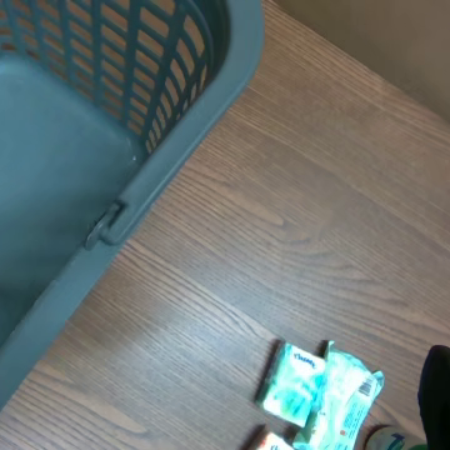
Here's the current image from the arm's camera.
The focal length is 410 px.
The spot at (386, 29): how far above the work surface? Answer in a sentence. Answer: Its height is 2.3 inches.
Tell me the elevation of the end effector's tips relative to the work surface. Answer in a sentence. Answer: I'd estimate 14.5 inches.
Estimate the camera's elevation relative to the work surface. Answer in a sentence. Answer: It's 18.4 inches up.
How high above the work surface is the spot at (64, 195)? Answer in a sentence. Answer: It's 0.7 inches up.
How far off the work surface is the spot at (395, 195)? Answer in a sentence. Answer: It's 0.0 inches up.
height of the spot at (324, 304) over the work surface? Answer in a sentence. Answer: It's 0.0 inches up.
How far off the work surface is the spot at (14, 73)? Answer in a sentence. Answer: It's 0.9 inches up.
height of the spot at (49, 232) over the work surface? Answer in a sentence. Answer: Its height is 0.6 inches.
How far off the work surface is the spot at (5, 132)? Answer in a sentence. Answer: Its height is 0.8 inches.
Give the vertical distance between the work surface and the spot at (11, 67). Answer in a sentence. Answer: Its height is 1.1 inches.
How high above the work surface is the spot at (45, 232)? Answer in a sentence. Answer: Its height is 0.6 inches.
